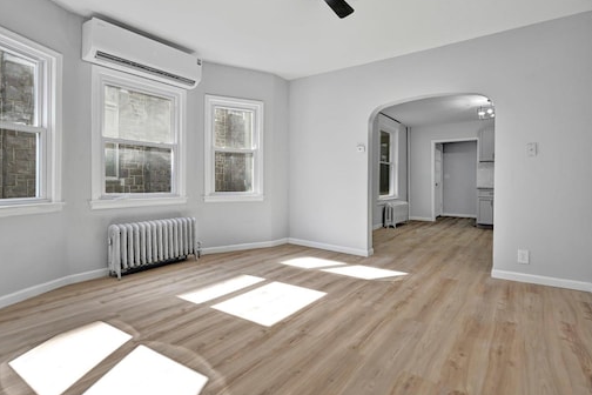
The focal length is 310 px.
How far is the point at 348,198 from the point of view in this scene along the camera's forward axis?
15.1 feet

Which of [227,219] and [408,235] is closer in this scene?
[227,219]

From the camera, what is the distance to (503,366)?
1.83 meters

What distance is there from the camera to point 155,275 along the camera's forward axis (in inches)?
144

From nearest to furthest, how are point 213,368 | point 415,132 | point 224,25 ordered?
1. point 213,368
2. point 224,25
3. point 415,132

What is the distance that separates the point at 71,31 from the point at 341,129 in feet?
11.0

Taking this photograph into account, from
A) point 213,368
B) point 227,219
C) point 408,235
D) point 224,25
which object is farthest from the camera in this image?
point 408,235

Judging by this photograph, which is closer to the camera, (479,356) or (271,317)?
(479,356)

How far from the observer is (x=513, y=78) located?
3230 millimetres

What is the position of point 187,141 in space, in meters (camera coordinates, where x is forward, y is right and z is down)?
(4.27, -1.47, -0.77)

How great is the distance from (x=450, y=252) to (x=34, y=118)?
5.40 metres

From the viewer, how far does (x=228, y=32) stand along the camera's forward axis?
11.5 feet

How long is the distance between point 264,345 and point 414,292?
167 centimetres

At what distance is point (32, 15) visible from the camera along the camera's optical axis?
9.38ft

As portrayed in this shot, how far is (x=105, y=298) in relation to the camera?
299 cm

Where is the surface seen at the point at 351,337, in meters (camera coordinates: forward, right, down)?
(2.20, 0.40, 0.98)

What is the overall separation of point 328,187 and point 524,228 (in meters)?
2.55

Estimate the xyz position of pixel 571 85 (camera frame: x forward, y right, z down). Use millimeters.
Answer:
(2918, 2739, -1114)

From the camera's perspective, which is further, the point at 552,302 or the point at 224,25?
the point at 224,25

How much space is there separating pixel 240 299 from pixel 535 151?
11.0 feet

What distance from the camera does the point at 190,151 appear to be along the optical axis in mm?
4325

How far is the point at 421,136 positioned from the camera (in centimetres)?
853

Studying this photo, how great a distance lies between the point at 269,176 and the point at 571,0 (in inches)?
158
